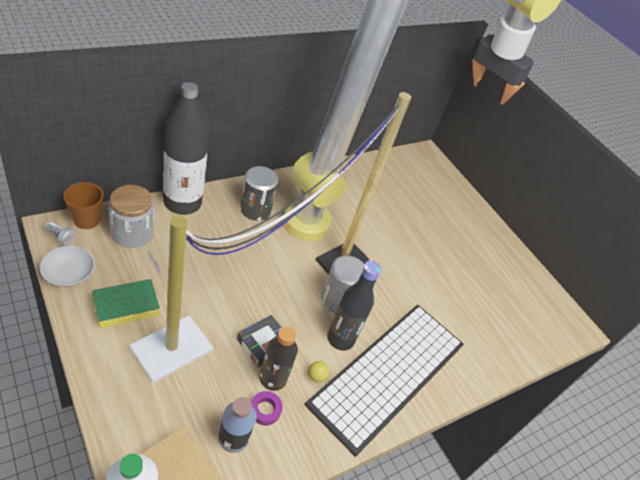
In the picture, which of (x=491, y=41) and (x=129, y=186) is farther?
(x=491, y=41)

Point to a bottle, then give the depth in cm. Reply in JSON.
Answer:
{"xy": [185, 153], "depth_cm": 117.8}

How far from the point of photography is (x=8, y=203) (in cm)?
233.7

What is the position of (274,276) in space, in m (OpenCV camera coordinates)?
(-0.098, 0.079, 1.250)

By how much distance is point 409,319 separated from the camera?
4.035ft

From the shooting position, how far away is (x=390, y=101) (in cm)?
149.7

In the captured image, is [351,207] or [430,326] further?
[351,207]

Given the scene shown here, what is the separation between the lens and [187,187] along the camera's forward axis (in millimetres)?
1249

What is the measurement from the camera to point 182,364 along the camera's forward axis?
3.458 feet

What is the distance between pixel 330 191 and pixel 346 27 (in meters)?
3.011

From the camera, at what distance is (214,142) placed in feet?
4.300

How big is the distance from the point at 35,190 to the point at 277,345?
606 mm

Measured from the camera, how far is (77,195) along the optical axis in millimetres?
1217

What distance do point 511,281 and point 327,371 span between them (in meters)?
0.563

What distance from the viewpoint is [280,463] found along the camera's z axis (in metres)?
0.986

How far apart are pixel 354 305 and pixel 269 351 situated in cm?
17.6

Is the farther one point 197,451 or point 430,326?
point 430,326

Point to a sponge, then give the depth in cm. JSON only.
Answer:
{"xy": [125, 303], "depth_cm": 109.3}

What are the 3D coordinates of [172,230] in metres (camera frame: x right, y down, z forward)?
(-0.210, -0.014, 0.827)
